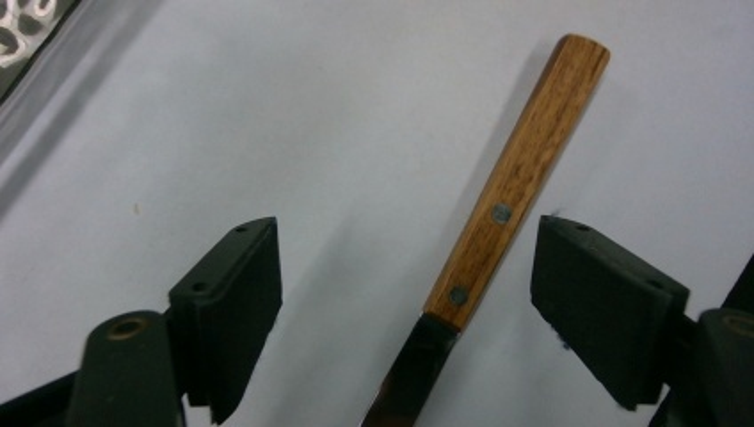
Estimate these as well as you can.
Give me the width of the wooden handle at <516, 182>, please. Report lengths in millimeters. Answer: 14
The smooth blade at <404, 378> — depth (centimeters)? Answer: 11
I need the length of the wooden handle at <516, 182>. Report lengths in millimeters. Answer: 97
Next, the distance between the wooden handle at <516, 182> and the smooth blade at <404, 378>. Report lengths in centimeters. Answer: 7
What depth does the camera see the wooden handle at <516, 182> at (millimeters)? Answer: 117
